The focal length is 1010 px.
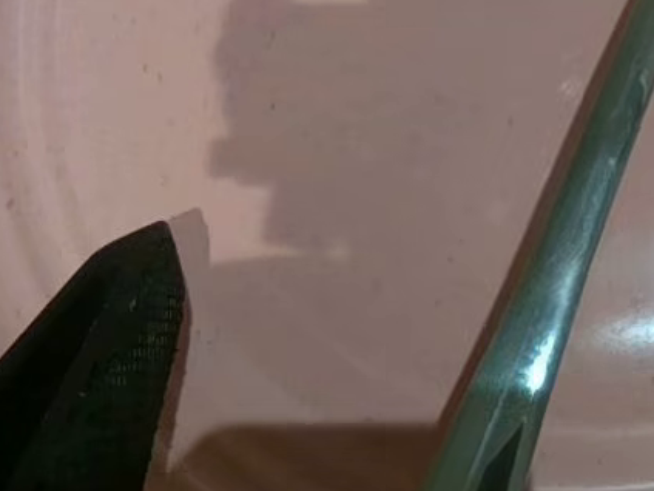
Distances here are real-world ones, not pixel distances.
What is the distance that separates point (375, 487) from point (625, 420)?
1.30 inches

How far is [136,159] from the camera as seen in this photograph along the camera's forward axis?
0.14m

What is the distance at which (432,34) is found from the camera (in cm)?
14.0

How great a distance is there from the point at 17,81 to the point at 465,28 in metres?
0.06

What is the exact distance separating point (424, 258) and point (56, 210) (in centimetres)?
5.0

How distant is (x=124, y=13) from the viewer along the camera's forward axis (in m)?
0.15

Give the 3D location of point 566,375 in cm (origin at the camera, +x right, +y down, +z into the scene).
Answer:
(3.1, 1.7, 12.6)

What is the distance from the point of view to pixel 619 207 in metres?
0.13

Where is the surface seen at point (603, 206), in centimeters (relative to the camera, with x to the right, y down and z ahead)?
(3.5, -0.5, 12.6)

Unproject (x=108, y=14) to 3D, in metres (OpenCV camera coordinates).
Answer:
(-0.030, -0.032, 0.151)

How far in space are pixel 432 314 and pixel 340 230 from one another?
0.02 meters

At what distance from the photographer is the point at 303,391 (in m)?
0.13

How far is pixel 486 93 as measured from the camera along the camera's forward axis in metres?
0.14

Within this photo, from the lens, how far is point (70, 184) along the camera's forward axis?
0.14 meters

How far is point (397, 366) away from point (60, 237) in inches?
1.90

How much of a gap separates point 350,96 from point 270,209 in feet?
0.06

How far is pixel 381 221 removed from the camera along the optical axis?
0.14 meters

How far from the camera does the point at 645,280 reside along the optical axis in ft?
0.42
